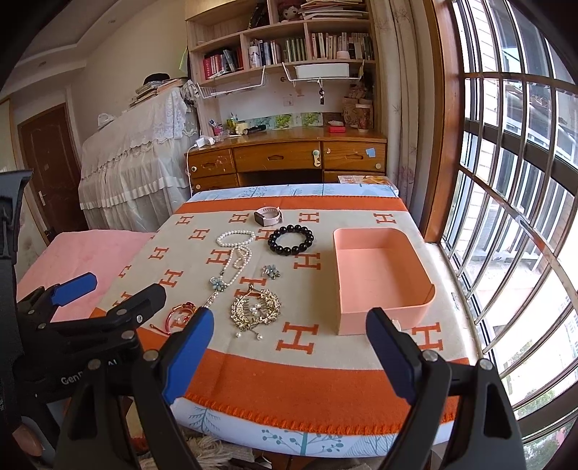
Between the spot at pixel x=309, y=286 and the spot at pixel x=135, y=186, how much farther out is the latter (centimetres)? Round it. 93
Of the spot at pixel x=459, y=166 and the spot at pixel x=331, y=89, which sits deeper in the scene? spot at pixel x=331, y=89
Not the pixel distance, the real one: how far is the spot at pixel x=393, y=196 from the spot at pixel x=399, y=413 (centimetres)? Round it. 54
